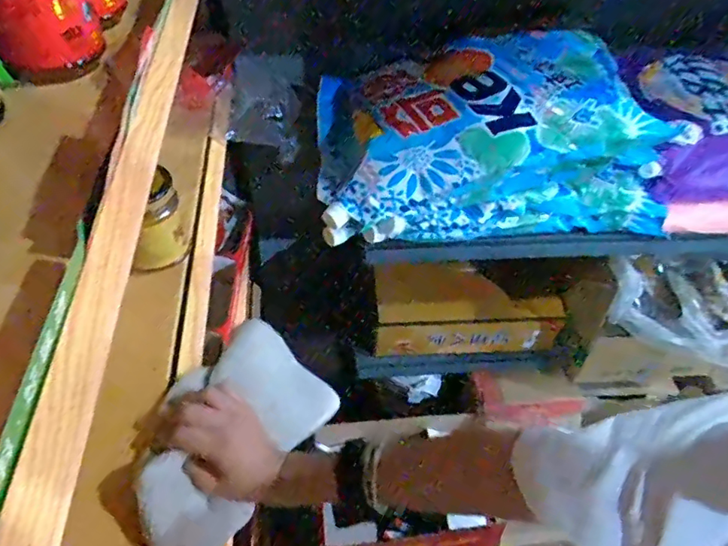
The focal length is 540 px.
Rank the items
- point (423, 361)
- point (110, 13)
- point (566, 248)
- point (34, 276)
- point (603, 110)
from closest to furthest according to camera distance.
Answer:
1. point (34, 276)
2. point (110, 13)
3. point (603, 110)
4. point (566, 248)
5. point (423, 361)

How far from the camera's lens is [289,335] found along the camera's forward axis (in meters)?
1.187

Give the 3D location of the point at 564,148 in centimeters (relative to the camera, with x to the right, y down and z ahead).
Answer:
(29.5, -18.3, 80.1)

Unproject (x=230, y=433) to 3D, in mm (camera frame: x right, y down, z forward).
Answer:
(-115, 139, 470)

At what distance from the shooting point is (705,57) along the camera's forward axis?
0.966m

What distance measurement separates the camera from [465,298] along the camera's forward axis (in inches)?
42.89

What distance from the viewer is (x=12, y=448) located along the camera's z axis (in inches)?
8.90

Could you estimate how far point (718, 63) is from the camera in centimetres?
96.3

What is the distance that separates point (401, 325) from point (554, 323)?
1.072ft

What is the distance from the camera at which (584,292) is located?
1086mm

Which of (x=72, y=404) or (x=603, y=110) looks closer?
(x=72, y=404)

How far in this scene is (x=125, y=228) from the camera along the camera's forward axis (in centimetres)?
36.4

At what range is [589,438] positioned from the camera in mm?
364

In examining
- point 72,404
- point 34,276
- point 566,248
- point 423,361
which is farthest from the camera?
point 423,361

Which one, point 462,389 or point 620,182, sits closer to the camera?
point 620,182

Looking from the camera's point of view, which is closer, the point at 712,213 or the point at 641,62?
the point at 712,213

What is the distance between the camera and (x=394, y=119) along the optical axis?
0.842 meters

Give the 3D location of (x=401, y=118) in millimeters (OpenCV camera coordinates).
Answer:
(59, -239, 843)

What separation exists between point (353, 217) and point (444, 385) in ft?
1.868

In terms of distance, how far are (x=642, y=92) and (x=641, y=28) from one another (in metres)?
0.102

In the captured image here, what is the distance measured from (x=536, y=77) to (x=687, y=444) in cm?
65.2

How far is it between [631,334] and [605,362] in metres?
0.176

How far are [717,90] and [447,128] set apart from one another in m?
0.505
